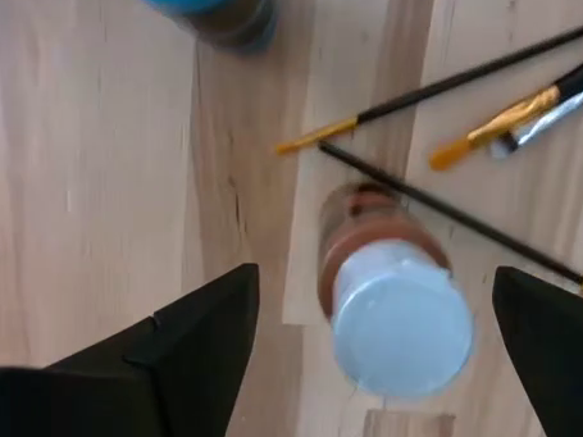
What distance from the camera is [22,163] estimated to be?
0.18 meters

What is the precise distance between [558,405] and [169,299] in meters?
0.15

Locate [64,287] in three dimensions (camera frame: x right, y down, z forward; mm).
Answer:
(-95, 29, 187)

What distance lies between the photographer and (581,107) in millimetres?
155

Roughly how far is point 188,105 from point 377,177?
79mm

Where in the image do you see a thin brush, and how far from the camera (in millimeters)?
[469,222], 167 millimeters

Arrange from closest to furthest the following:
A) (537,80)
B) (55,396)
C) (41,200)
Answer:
(55,396) → (537,80) → (41,200)

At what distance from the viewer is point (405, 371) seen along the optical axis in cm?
7.8

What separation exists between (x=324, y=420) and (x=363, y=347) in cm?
13.7

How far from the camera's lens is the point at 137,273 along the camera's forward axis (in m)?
0.18

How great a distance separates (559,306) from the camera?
0.243 feet

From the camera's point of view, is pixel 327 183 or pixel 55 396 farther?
pixel 327 183

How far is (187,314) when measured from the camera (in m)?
0.08

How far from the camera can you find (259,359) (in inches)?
7.45

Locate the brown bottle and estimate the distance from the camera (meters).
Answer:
[388, 294], 0.076 meters

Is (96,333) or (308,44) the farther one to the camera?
(96,333)

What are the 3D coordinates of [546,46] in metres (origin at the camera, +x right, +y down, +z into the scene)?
(0.100, -0.067, 0.151)

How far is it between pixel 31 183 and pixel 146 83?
62 millimetres

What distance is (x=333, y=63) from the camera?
15.9 centimetres
